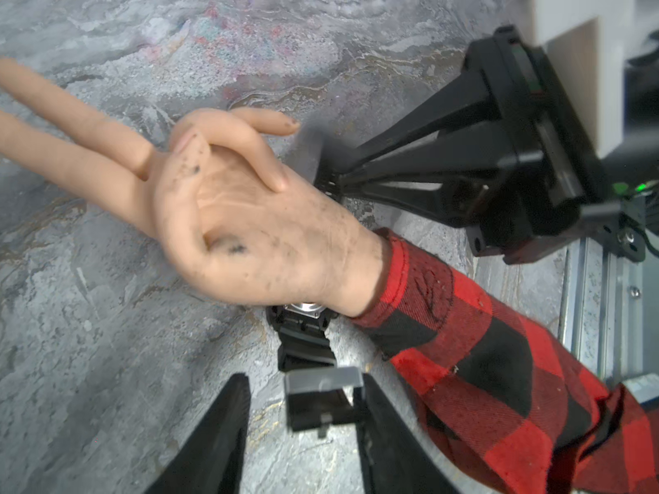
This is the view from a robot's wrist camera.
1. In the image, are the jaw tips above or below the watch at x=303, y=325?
below
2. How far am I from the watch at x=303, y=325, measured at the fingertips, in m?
0.043
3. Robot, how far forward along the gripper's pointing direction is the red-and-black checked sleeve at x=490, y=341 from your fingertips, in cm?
4.8
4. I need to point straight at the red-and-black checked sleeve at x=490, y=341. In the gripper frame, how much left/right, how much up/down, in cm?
10.3 to the right, 2.9 down
